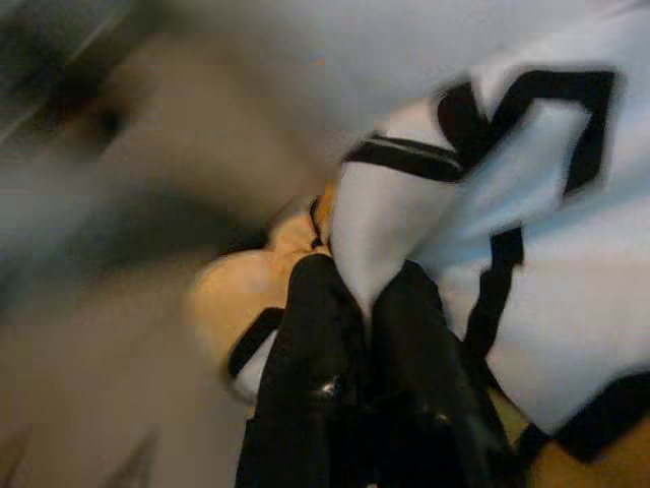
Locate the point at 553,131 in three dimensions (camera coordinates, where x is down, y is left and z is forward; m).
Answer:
(-0.019, -0.040, 0.071)

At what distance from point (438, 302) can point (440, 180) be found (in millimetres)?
21

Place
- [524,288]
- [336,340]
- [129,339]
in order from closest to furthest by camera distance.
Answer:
[336,340]
[524,288]
[129,339]

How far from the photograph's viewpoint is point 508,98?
6.9 cm

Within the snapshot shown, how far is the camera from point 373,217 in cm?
7.2

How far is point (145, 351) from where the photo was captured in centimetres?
80.1

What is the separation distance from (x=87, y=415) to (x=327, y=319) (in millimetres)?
994

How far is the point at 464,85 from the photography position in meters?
0.073

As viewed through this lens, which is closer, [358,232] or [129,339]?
[358,232]

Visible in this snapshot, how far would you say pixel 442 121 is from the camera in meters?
0.071

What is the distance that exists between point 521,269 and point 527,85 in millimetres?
36

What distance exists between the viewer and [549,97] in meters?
0.068

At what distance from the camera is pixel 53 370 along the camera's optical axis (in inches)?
32.36

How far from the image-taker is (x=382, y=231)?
72mm

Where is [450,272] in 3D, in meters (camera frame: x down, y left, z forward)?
(0.007, -0.026, 0.085)

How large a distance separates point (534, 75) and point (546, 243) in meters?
0.034

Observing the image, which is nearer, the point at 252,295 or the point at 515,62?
the point at 515,62

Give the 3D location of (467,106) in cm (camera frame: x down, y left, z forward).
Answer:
(-2.3, -2.4, 7.0)

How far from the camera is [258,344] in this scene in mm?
93

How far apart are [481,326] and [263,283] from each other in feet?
0.167

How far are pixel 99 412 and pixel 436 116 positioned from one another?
0.995m

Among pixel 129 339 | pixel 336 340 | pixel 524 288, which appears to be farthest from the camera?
pixel 129 339

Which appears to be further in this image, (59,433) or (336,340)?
(59,433)
